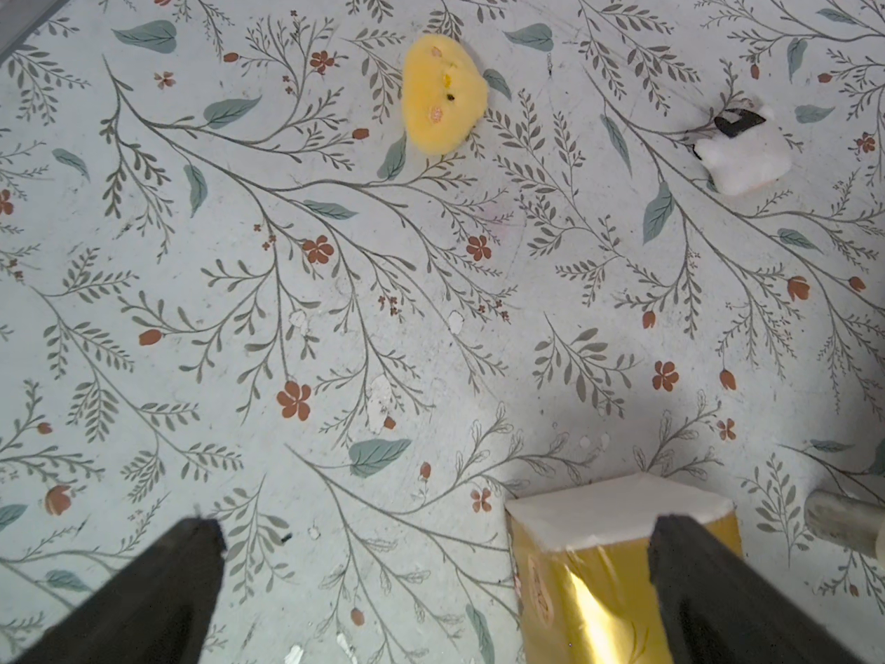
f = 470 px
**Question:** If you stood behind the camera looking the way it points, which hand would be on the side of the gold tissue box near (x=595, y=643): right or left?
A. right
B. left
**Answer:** A

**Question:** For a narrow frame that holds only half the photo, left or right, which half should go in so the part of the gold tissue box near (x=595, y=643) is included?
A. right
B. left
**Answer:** A

